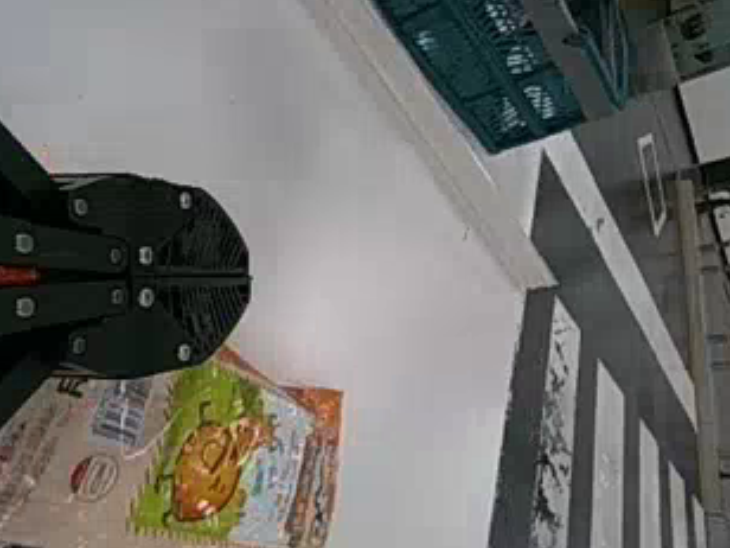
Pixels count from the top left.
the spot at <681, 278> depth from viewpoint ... 242 inches
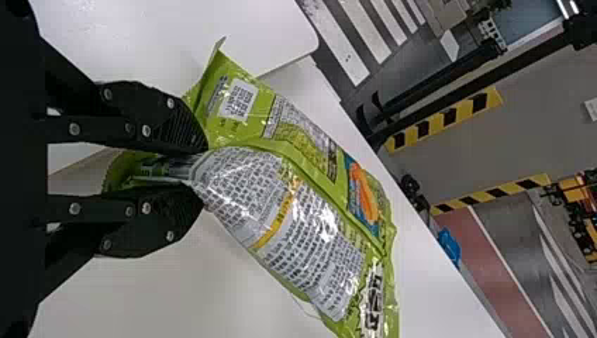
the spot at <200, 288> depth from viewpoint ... 11 inches
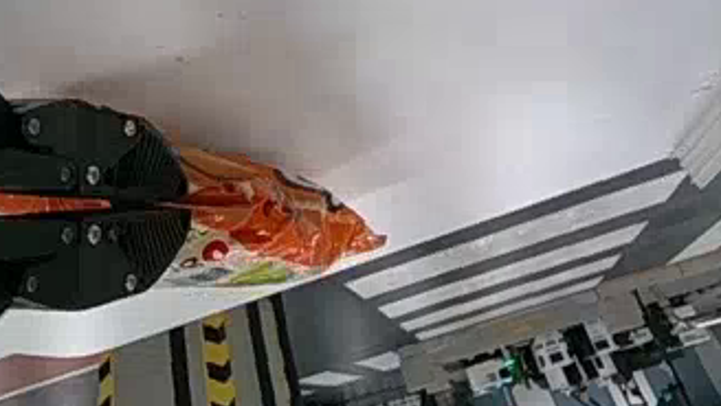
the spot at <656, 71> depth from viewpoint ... 15 inches
